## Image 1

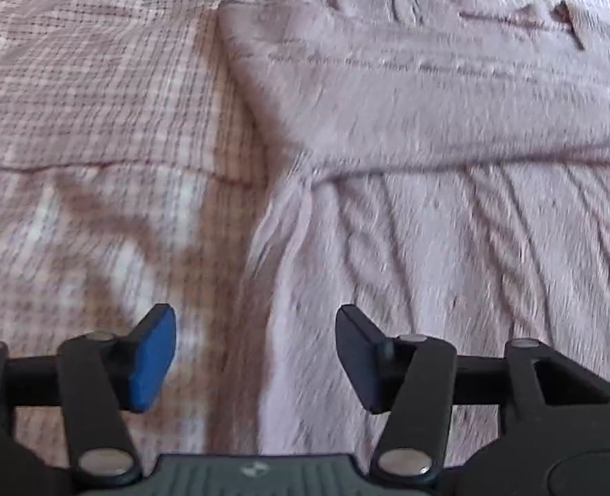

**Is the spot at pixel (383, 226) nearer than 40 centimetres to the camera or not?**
yes

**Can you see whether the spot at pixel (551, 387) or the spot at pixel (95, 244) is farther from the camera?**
the spot at pixel (95, 244)

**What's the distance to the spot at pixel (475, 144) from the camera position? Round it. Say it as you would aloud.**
twenty-seven centimetres

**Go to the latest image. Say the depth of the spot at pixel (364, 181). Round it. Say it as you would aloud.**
twenty-five centimetres

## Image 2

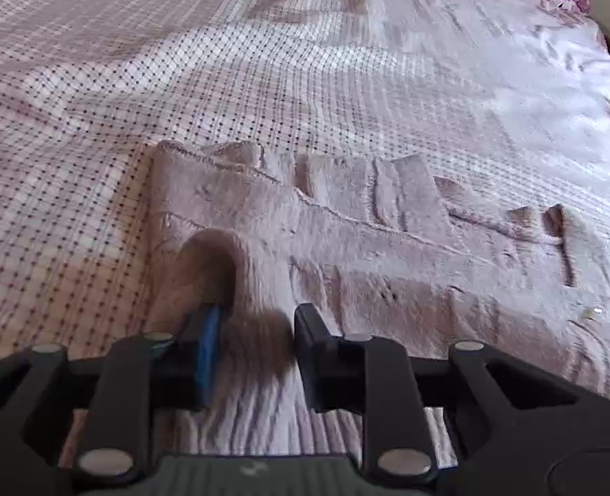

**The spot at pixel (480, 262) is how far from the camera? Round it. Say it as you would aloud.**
thirty centimetres

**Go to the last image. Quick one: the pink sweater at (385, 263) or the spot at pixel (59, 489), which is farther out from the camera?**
the pink sweater at (385, 263)

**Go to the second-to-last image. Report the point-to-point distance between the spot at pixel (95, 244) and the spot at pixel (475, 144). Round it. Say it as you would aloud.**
twenty centimetres

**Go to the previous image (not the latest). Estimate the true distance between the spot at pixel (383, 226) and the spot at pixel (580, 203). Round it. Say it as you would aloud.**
twelve centimetres

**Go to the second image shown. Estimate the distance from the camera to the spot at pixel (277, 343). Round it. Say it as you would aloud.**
sixteen centimetres

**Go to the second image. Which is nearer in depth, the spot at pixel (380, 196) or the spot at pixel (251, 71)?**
the spot at pixel (380, 196)

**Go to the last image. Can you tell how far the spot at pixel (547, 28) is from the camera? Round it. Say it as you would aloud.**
one hundred thirteen centimetres

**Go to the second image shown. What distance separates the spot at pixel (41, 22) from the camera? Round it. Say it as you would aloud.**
thirty-three centimetres

